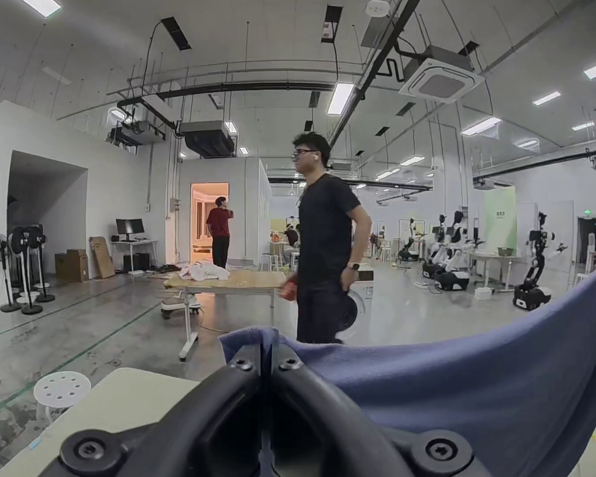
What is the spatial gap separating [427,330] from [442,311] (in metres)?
0.876

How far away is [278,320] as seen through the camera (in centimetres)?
321.3

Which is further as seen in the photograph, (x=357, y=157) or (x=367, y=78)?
(x=357, y=157)

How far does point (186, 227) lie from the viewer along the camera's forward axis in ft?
21.778

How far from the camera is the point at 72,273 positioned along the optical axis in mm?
3634

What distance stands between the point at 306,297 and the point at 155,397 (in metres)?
0.993

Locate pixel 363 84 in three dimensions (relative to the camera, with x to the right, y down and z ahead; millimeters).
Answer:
(1237, -2706, 3837)

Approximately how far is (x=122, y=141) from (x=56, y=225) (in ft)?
8.995

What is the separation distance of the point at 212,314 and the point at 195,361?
1.297 metres

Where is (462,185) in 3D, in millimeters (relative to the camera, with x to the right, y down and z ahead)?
(4938, -1556, 6425)

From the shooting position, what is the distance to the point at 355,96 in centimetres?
429.9

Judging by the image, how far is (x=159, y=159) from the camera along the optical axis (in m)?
5.853

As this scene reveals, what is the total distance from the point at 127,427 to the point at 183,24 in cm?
617.2

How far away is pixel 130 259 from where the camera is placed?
4.950 m

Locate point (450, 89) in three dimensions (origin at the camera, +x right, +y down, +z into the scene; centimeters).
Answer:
(241.6, -223.5, 297.5)

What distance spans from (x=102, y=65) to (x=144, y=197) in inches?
155.55

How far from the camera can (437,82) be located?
113.37 inches

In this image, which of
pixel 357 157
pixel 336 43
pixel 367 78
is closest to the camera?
pixel 367 78

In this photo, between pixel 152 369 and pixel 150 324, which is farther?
pixel 150 324

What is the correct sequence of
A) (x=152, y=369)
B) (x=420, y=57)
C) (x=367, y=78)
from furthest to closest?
(x=367, y=78) → (x=420, y=57) → (x=152, y=369)

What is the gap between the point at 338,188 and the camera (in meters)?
1.394

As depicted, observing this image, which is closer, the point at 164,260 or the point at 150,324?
the point at 150,324

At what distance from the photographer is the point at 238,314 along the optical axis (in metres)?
3.297
